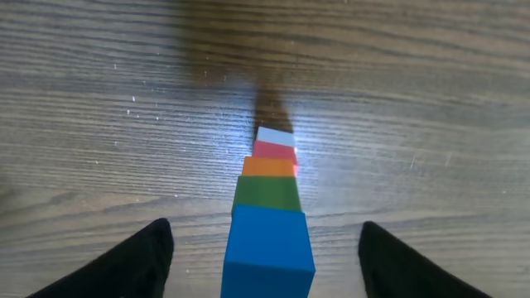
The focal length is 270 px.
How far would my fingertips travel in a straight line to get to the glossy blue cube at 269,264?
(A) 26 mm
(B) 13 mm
(A) 26 mm
